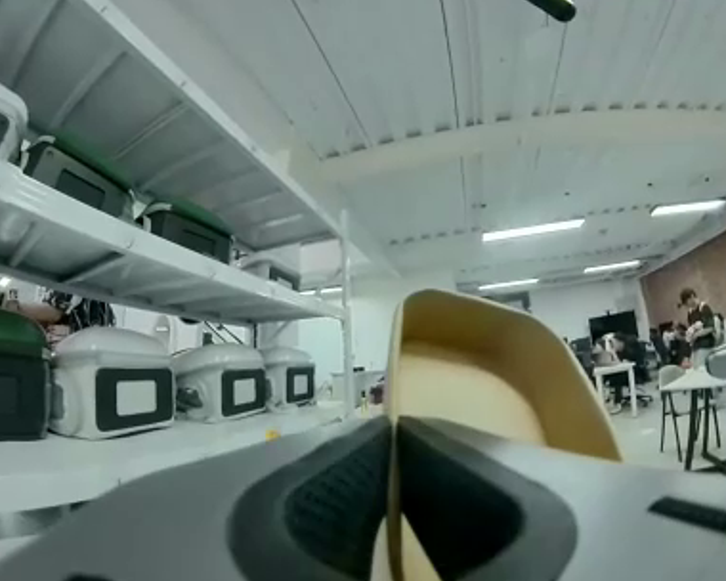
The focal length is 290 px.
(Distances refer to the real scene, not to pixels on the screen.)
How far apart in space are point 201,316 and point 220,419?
1.907 feet

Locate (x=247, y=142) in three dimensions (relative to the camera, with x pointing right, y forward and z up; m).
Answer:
(-0.354, 0.783, 0.441)

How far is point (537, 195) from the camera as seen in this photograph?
2833mm

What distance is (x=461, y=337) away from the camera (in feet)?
0.57

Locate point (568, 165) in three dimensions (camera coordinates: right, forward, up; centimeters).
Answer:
(198.1, 225.0, 121.8)

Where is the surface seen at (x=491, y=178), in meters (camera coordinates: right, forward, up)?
(1.271, 2.567, 1.115)

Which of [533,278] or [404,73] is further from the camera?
[533,278]

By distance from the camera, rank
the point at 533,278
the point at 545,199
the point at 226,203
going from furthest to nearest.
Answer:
1. the point at 533,278
2. the point at 545,199
3. the point at 226,203

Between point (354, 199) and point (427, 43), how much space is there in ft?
5.90

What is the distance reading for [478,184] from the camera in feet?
8.73

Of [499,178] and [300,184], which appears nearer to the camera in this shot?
[300,184]

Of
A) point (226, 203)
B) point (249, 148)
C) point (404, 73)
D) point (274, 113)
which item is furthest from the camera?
point (274, 113)

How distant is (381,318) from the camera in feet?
16.54

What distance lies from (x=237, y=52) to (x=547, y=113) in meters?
2.16

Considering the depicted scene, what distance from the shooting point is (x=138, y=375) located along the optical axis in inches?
23.63

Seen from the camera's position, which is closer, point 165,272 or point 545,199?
point 165,272

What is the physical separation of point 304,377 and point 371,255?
2763mm

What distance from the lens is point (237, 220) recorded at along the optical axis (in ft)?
4.17

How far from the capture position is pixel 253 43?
126.9 centimetres

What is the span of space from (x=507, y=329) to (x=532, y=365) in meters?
0.03

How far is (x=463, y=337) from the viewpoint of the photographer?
0.17 metres

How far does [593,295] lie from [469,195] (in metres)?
3.87

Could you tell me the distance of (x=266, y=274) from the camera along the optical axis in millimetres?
1158
